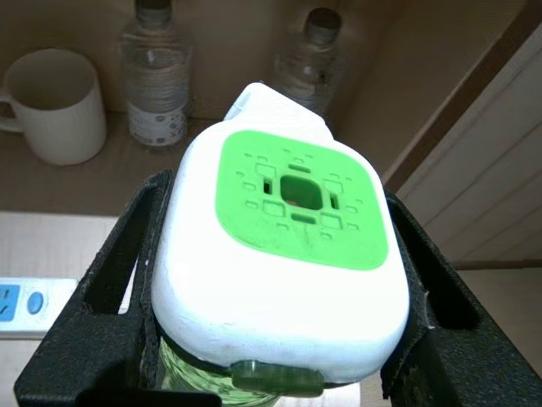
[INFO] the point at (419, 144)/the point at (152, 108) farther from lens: The point at (152, 108).
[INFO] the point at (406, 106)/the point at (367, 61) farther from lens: The point at (367, 61).
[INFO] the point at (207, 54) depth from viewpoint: 44.5 centimetres.
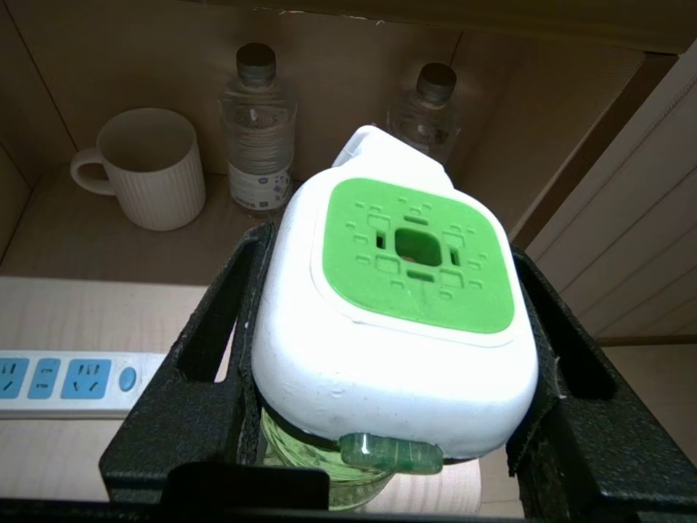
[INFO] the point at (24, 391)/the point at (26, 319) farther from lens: The point at (26, 319).
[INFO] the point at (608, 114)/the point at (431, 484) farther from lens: The point at (431, 484).
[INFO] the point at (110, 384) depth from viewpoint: 39.1 centimetres.
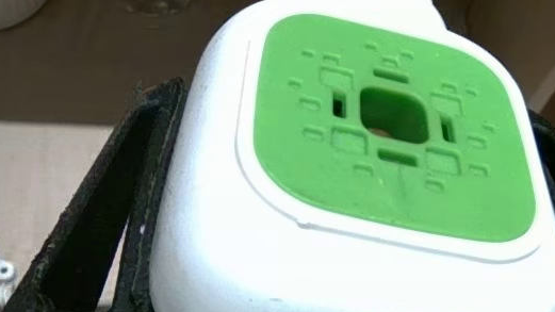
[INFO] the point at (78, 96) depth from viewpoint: 41.4 centimetres.
